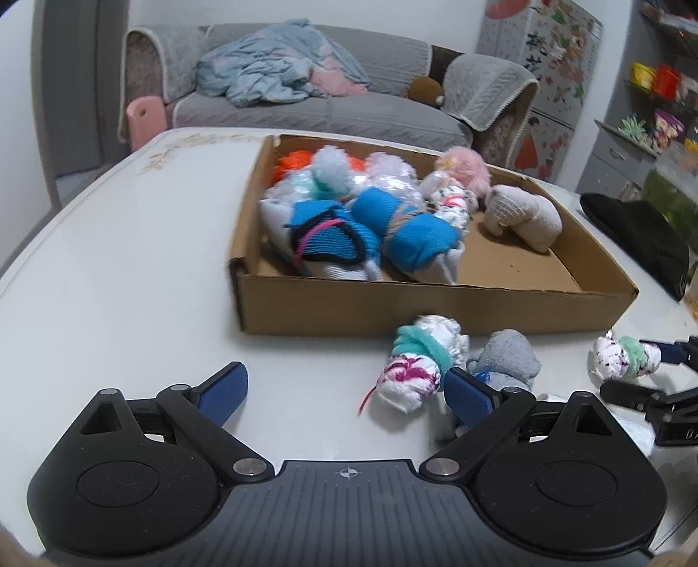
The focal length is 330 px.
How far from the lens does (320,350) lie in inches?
7.31

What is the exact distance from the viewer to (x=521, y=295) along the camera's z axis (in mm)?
183

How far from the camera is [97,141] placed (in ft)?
4.516

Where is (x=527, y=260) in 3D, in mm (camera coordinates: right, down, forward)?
(181, -35, 293)

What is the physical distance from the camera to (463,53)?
1348 millimetres

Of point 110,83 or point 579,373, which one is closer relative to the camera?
point 579,373

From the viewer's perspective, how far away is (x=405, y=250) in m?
0.215

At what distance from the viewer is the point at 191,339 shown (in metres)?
0.175

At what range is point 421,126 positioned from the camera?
3.667ft

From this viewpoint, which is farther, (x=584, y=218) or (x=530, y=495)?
(x=584, y=218)

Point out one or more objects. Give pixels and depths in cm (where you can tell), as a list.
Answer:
- grey sock ball (506,362): 14.9 cm
- teal band (423,345)

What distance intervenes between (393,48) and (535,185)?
4.996 feet

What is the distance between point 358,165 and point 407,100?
1.386 meters

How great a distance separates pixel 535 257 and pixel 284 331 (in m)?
0.267

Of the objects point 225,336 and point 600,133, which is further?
point 600,133

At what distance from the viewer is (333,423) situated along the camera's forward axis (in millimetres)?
153

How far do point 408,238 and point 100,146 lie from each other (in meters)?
2.162

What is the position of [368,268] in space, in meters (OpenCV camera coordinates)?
(0.012, -0.016, 0.188)
